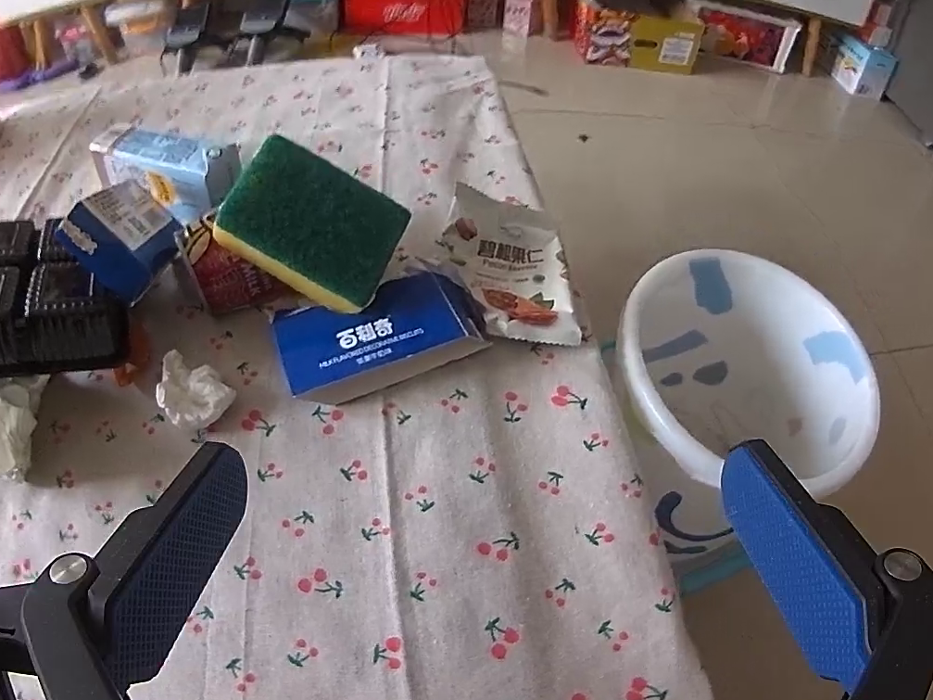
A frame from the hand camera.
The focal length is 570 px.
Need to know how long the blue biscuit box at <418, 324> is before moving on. A ruler laid along the blue biscuit box at <418, 324> would read about 0.100 m.
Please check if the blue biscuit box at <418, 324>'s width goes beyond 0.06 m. no
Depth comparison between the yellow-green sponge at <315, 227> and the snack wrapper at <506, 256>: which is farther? When the yellow-green sponge at <315, 227> and the snack wrapper at <506, 256> are compared by camera distance, the farther is the snack wrapper.
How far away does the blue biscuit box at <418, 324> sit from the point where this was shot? The distance from the camera to the blue biscuit box at <418, 324> is 0.281 m.
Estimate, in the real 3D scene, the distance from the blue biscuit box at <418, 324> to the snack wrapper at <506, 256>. The direct distance between the blue biscuit box at <418, 324> and the snack wrapper at <506, 256> works out to 0.084 m.
